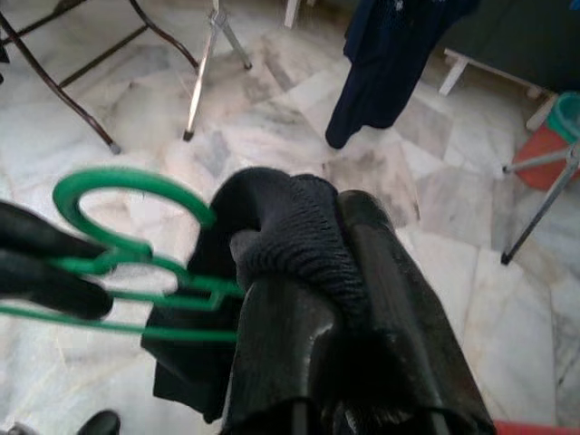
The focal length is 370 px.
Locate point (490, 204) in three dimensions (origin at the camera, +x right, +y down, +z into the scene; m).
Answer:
(0.677, -0.034, 1.252)

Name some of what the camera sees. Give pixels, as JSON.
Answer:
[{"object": "black garment", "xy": [290, 227]}, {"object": "hook", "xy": [127, 178]}]

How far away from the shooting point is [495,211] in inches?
48.75

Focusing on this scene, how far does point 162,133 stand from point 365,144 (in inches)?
26.89

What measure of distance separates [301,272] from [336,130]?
3.805 ft

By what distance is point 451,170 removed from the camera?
1.304 metres

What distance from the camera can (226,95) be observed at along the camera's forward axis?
4.296ft

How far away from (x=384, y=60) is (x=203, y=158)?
0.595m

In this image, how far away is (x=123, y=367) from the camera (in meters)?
0.827

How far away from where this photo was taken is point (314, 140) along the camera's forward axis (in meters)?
1.268

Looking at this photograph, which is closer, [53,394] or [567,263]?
[53,394]

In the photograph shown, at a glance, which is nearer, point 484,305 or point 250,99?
point 484,305

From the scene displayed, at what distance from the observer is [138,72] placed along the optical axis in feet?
4.265

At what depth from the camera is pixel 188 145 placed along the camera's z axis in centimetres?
116.4

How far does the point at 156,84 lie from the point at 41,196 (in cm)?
53.3

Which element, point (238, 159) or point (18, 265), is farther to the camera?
point (238, 159)

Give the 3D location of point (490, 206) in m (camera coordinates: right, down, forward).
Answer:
(0.675, -0.028, 1.247)

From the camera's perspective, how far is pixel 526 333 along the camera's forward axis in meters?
1.025
